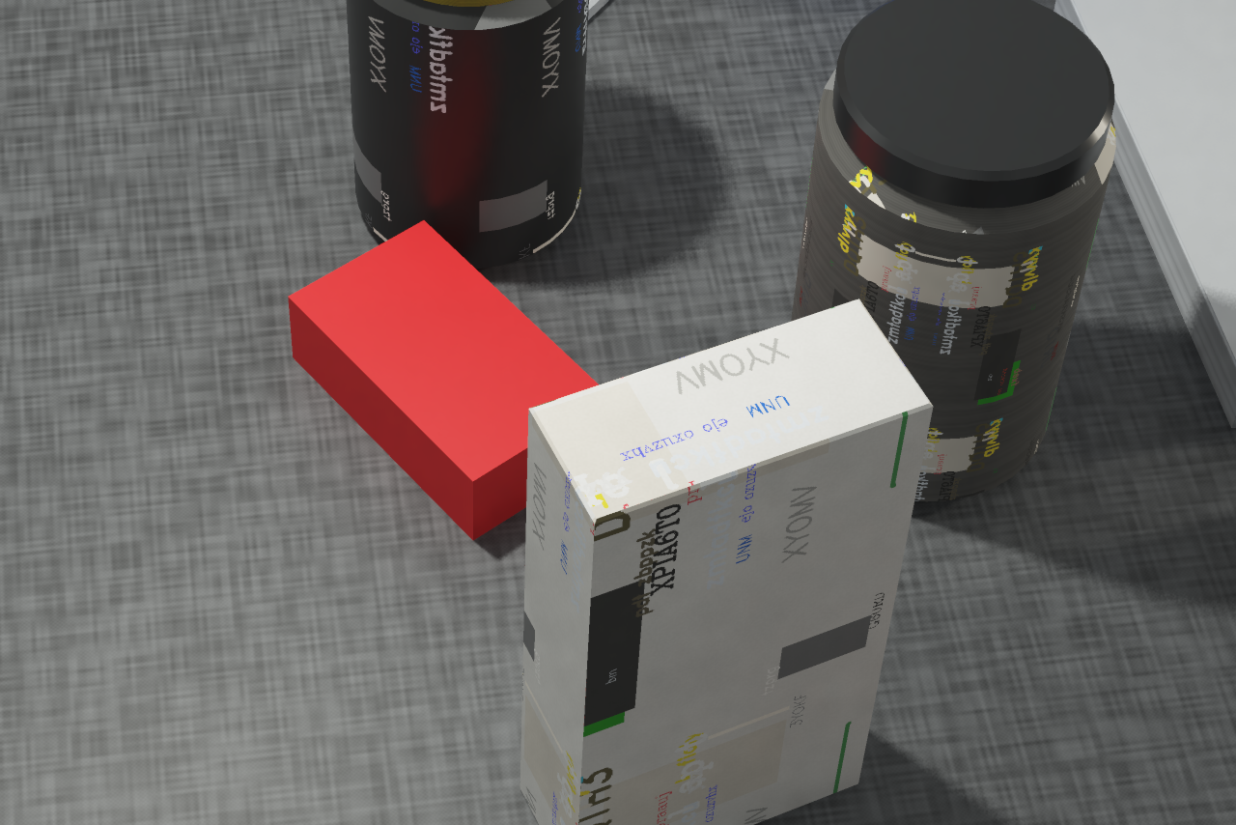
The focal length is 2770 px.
Pixel column 1051, row 401 has a depth from the camera of 0.888 m.
The jar at column 963, row 213 has a depth from the camera of 0.791 m.
The box at column 716, row 576 has a depth from the camera of 0.704 m.
Pixel column 760, row 381 has a depth from the camera of 0.692 m.
The block at column 434, row 370 has a depth from the camera of 0.883 m.
Pixel column 883, row 636 has a depth from the camera of 0.765 m.
The z-distance from the camera to pixel column 522, row 507 is 0.886 m.
